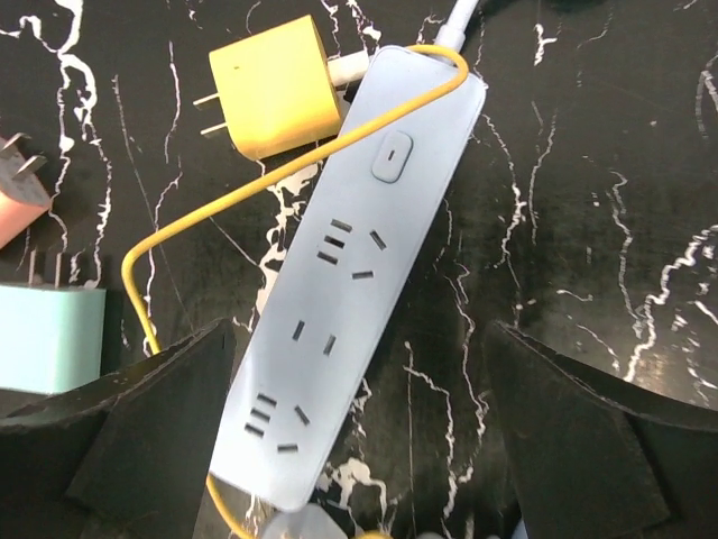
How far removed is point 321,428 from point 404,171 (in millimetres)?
97

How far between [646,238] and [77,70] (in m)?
0.259

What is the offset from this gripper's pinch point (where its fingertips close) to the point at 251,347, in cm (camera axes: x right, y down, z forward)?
(-4.0, 0.8, 1.4)

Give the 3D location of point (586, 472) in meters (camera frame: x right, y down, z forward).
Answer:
(0.041, 0.036, 0.079)

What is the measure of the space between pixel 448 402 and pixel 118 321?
0.497ft

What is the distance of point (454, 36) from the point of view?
6.83 inches

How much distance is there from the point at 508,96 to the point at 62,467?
18.4 cm

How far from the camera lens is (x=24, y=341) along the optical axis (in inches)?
6.90

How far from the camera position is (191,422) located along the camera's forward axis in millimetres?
111

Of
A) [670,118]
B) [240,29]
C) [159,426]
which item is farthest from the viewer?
[240,29]

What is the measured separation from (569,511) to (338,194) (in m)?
0.116

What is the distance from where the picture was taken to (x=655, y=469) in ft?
0.197

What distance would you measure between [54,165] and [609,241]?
24.7cm

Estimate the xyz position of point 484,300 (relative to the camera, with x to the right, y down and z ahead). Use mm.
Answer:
(49, 11, 180)

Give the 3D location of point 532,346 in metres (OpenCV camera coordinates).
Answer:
(0.045, 0.019, 0.116)

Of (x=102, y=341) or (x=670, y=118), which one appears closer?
(x=670, y=118)

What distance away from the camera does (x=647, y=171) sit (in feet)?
0.564

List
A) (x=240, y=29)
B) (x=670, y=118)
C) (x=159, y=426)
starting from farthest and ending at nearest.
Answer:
(x=240, y=29), (x=670, y=118), (x=159, y=426)

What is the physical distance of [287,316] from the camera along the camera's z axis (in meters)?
0.161

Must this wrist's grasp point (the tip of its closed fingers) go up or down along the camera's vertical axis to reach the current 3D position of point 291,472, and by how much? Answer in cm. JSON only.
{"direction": "down", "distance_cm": 5.4}

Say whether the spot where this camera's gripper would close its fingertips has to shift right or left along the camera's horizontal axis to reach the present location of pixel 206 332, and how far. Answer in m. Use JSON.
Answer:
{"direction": "left", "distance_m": 0.045}

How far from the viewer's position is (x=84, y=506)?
0.230ft

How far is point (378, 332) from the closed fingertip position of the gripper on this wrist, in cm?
1.1

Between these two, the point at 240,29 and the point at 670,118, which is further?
the point at 240,29

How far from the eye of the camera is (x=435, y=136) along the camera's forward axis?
0.507 feet

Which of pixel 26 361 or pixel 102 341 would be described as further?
pixel 102 341

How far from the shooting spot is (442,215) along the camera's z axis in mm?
182
